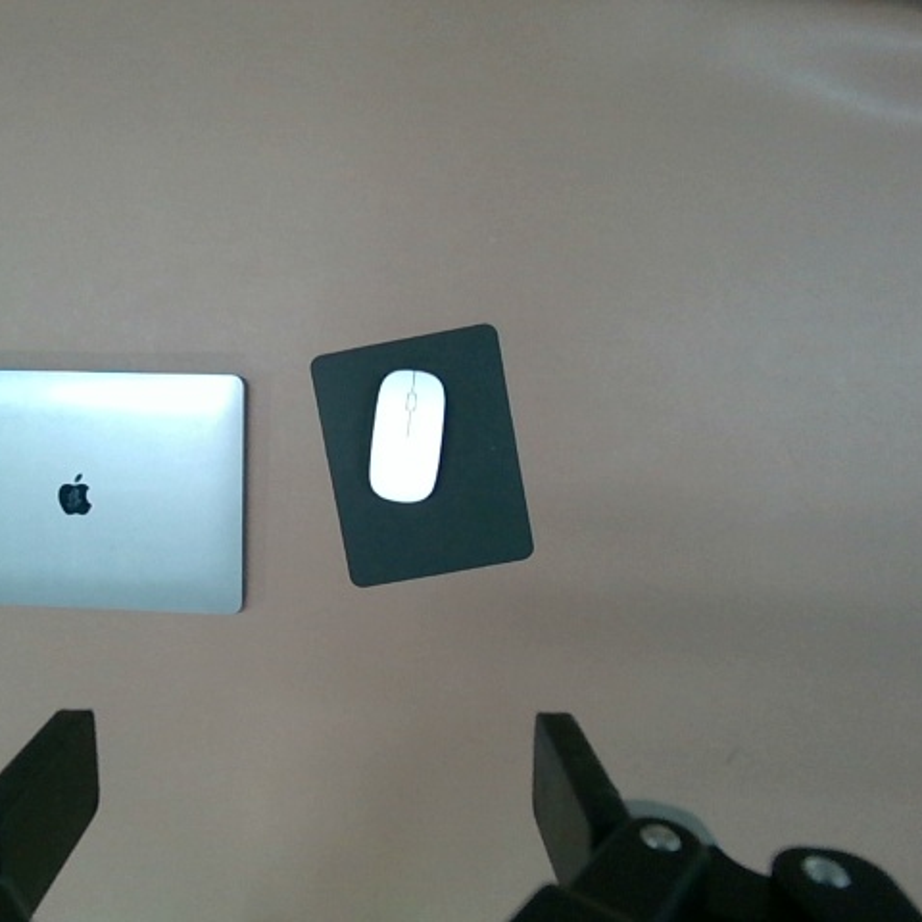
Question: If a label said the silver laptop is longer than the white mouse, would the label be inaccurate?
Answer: No.

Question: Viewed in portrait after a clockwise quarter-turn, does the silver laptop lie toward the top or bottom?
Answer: Top.

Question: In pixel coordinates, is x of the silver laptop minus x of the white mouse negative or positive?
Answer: Negative.

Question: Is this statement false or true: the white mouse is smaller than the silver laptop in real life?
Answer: True.

